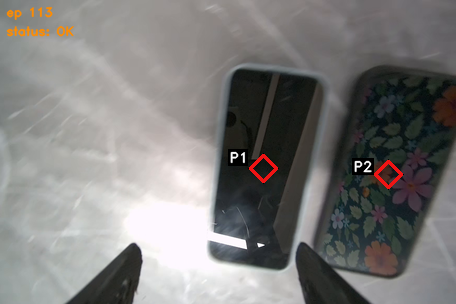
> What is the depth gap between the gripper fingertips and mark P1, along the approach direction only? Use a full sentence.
Along where the gripper points, the separation between its tips and mark P1 is 6.2 cm.
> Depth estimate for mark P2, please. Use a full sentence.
The camera's distance to mark P2 comes out to 13.1 cm.
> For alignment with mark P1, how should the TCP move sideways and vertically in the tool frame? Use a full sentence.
The horizontal and vertical correction to target mark P1 is 4.1 cm right and 1.1 cm up.
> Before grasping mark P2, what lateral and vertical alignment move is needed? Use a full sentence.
Along its own axes, the gripper should go toward mark P2 by 13.0 cm right and 1.5 cm up.
